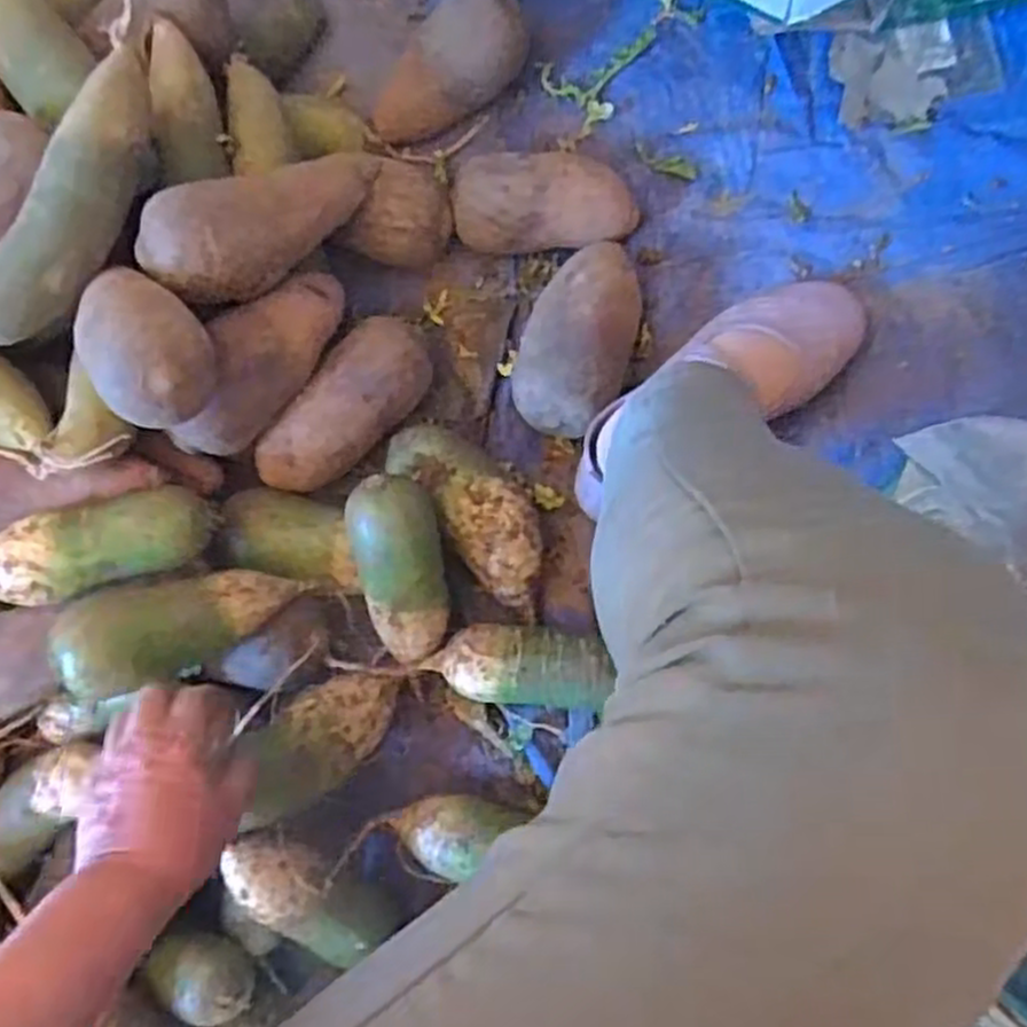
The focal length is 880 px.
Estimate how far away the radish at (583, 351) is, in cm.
63.6
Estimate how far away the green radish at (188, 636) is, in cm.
56.9
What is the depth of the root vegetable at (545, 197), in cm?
65.9
